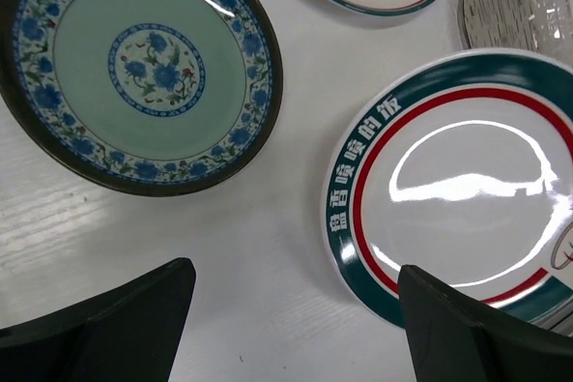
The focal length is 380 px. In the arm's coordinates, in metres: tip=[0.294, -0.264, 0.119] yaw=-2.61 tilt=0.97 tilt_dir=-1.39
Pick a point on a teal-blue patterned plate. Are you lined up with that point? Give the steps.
Teal-blue patterned plate: at (149, 93)
Where the gripper would land, going straight down: (225, 253)
Offset right in the picture: about -0.048 m
Offset up in the picture: about 0.096 m
Picture right, in the arm's axes = (cos(yaw), sin(yaw)) = (cos(-2.61), sin(-2.61)) = (-0.862, -0.507)
Picture up, in the arm's axes = (-sin(yaw), cos(yaw)) = (0.507, -0.862)
Move = offset right * picture right + offset up * picture up = -0.048 * (-0.862, -0.507) + 0.096 * (0.507, -0.862) = (0.090, -0.058) m
Goal = tip + move = (0.294, -0.264) + (0.090, -0.058) = (0.384, -0.322) m
Distance to move = sqrt(0.090^2 + (-0.058)^2) = 0.107 m
Lined up (within 0.02 m)? 0.107 >= 0.02, so no
